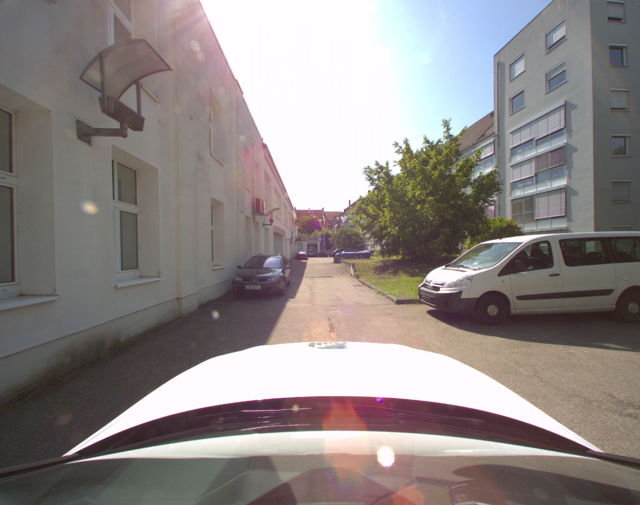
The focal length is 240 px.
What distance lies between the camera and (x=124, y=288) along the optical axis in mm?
4046

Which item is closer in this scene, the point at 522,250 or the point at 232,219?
the point at 522,250

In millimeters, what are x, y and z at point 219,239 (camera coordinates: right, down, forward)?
(-3838, -437, 8731)

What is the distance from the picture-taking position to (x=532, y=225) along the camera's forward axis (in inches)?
799

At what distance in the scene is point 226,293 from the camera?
8.77m

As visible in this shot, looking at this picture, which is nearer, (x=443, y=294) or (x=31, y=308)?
(x=31, y=308)

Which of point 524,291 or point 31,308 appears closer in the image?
point 31,308

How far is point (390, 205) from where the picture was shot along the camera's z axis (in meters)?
13.0

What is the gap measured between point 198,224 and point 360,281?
8.10 meters

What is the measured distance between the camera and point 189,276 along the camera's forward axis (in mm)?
5989

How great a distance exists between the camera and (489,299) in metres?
4.98

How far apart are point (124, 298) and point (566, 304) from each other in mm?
8503

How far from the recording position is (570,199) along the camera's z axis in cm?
1751

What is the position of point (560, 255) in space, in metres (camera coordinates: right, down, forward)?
(5.67, 0.10, 5.76)

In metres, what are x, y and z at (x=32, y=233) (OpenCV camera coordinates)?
(-3.62, -0.21, 2.98)

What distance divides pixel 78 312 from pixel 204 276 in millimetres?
3877

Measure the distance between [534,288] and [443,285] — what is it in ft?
5.92

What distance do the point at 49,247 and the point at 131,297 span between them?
1.49 metres

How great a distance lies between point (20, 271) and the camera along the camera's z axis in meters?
2.94

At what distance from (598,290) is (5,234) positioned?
1005 cm

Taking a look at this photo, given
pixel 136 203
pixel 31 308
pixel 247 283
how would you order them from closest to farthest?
1. pixel 31 308
2. pixel 136 203
3. pixel 247 283

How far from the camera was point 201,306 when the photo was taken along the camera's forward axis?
6.63m

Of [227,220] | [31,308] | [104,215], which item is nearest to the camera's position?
[31,308]
